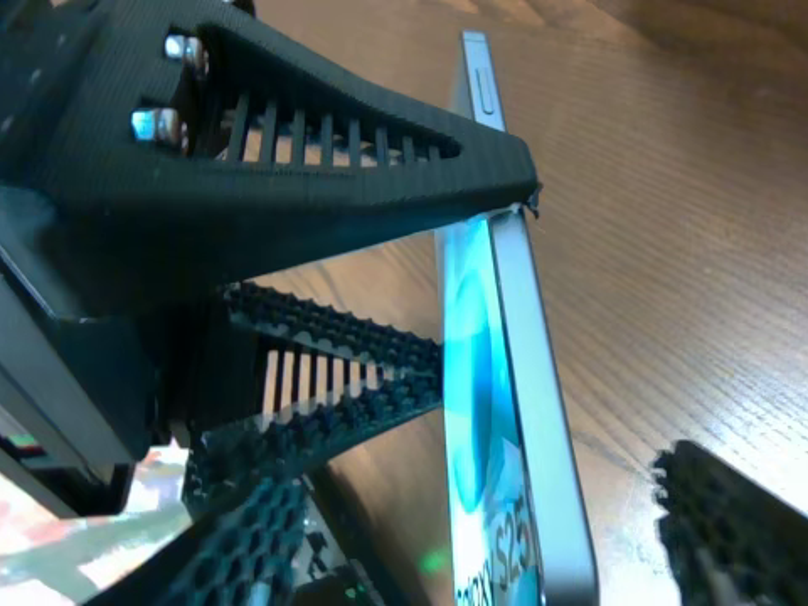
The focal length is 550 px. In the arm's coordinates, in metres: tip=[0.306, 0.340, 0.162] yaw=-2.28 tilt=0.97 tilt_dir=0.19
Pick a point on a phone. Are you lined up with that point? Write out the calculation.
Phone: pixel (519, 519)
Spot straight below the gripper: (481, 496)
Offset right in the picture ≈ 0.022 m
Offset up in the picture ≈ 0.003 m
Picture right, in the arm's axes = (cos(yaw), sin(yaw)) = (cos(-2.28), sin(-2.28)) = (-0.651, -0.759)
Picture up, in the arm's axes = (-sin(yaw), cos(yaw)) = (0.759, -0.651)
Move = offset right × picture right + offset up × picture up = 0.022 × (-0.651, -0.759) + 0.003 × (0.759, -0.651) = (-0.012, -0.019) m
Target = tip + move = (0.306, 0.340) + (-0.012, -0.019) = (0.294, 0.321) m
Length of the move = √((-0.012)² + (-0.019)²) = 0.022 m
Lined up (within 0.02 m)? 0.022 ≥ 0.02, so no
